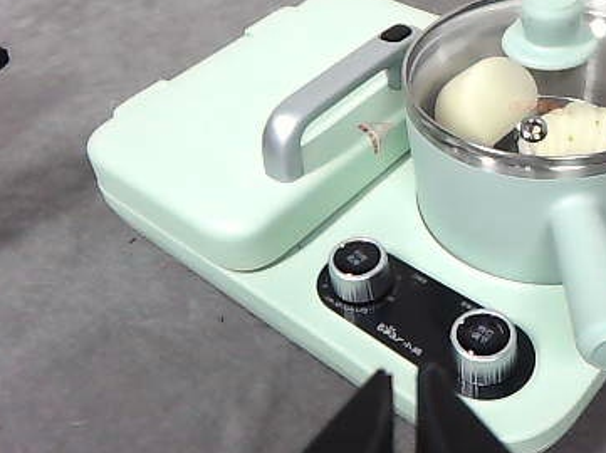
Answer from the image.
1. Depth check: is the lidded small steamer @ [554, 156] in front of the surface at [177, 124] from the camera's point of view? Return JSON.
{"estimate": true}
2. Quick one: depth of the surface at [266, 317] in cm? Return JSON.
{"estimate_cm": 44.9}
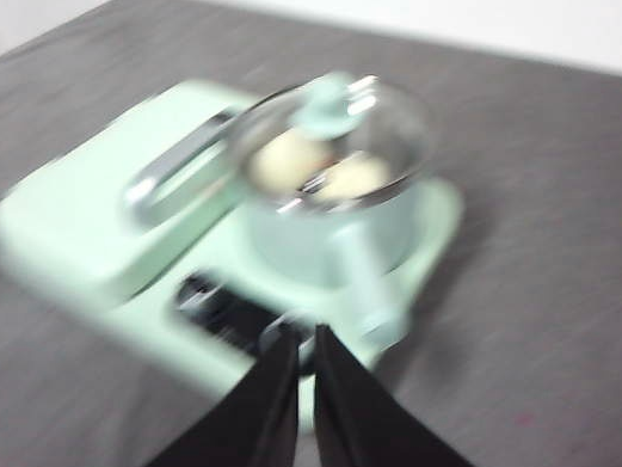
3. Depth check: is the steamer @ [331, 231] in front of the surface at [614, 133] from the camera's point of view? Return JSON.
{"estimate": true}
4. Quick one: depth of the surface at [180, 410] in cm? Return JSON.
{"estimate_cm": 41.4}
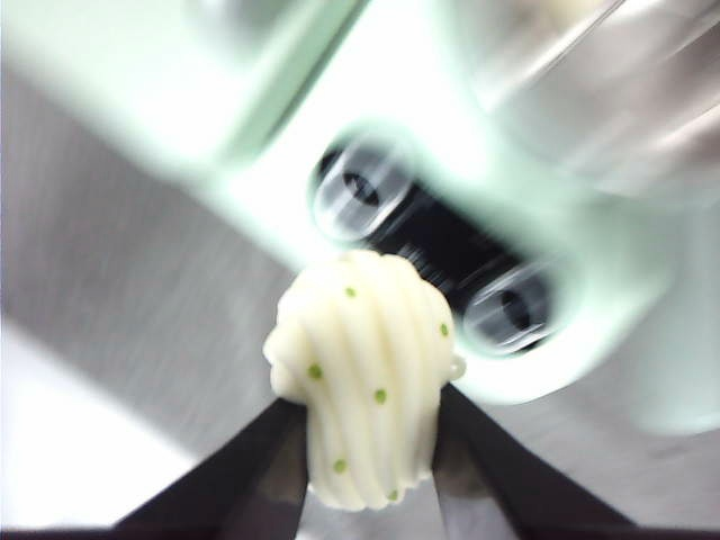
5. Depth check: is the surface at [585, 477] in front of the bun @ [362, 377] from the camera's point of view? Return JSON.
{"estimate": false}
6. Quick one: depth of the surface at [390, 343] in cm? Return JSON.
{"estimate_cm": 11.1}
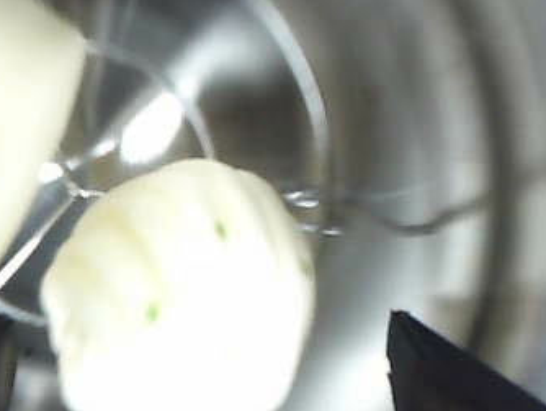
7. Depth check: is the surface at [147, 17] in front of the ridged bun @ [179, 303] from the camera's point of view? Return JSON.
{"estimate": false}
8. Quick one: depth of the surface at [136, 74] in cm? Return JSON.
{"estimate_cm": 22.5}
